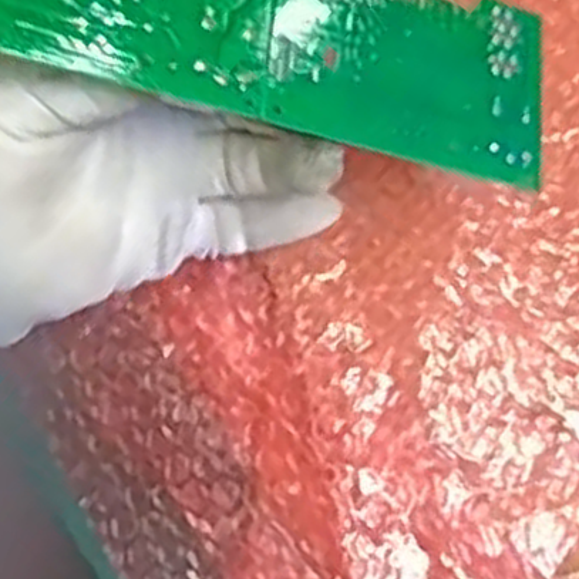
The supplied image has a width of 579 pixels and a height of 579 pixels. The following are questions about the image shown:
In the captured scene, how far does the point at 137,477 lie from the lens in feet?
1.288

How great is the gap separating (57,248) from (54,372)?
0.101m

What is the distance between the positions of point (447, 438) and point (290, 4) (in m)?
0.157

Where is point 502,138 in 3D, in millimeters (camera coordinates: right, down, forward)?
(65, -46, 322)

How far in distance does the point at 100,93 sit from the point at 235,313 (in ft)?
0.420

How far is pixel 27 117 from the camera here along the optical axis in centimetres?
27.8

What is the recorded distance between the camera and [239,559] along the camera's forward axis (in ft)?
1.267

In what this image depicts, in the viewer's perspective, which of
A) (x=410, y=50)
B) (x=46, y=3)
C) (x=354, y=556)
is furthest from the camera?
(x=354, y=556)

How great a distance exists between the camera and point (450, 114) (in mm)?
312

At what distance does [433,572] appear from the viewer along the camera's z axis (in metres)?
0.356

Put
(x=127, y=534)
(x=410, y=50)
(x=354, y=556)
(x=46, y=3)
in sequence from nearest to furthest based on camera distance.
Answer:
1. (x=46, y=3)
2. (x=410, y=50)
3. (x=354, y=556)
4. (x=127, y=534)

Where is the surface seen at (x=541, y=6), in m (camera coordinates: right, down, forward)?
(0.103, -0.115, 0.425)

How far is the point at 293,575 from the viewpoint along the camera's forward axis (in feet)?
1.252

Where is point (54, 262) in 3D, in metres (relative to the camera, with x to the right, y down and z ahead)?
(-0.068, -0.008, 0.310)

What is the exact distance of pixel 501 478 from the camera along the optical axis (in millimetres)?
362

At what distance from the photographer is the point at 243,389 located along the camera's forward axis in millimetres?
382

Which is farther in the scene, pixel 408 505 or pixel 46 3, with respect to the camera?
pixel 408 505

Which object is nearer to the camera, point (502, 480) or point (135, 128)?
point (135, 128)

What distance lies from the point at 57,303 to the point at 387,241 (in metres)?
0.123

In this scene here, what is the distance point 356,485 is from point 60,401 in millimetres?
116

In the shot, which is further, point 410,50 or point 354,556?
point 354,556

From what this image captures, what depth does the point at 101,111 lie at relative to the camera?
282 mm

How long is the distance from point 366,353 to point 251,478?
59 mm
